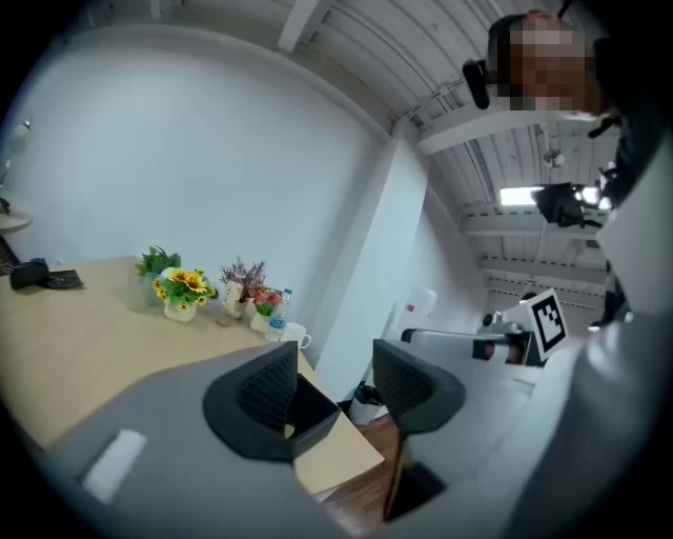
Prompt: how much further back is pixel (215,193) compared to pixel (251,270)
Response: approx. 10.7 cm

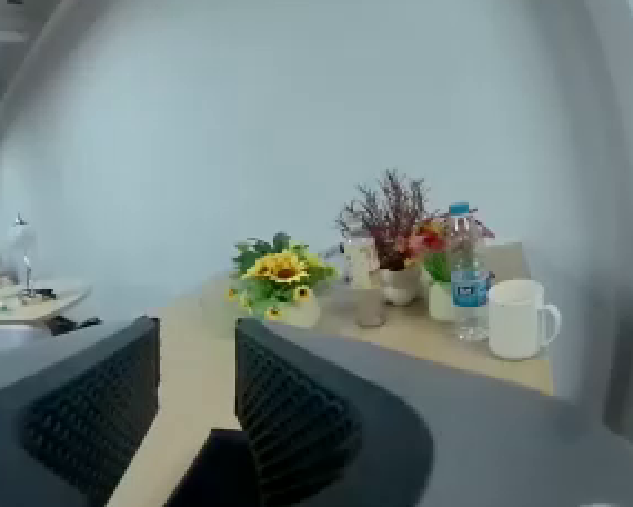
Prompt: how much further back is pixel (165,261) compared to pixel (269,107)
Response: approx. 52.8 cm

